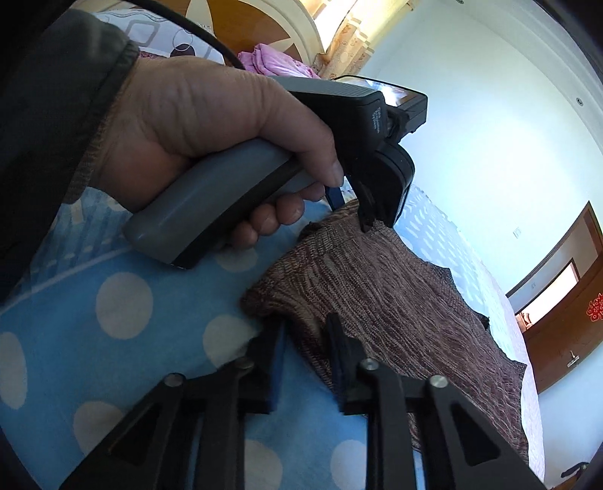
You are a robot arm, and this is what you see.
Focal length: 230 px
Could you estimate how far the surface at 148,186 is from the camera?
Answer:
0.062 meters
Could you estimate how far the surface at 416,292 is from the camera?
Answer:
0.194 meters
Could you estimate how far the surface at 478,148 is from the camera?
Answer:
1.415 meters
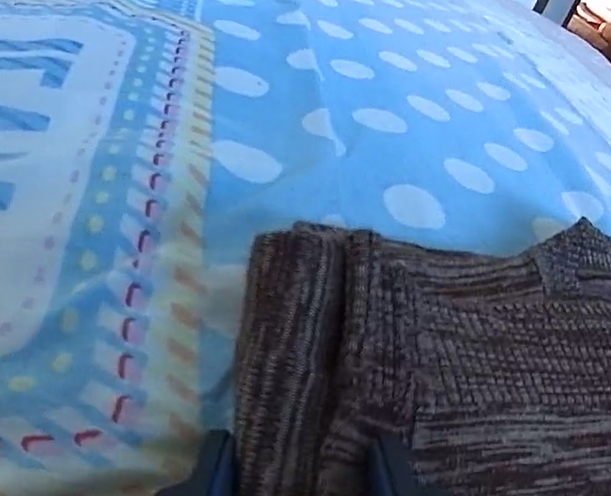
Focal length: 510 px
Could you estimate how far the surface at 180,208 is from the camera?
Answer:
0.163 meters
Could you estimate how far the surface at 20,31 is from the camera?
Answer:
0.230 meters
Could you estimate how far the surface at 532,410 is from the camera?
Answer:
0.145 meters
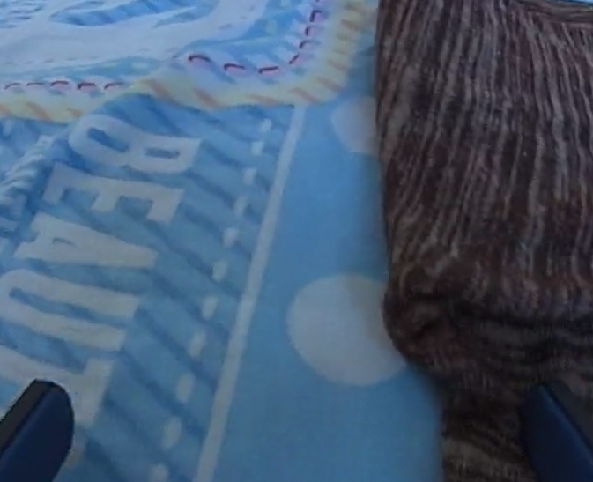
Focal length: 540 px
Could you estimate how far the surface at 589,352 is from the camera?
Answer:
0.110 meters
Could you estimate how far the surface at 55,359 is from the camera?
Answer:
0.118 meters
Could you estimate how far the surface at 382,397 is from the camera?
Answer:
0.109 meters
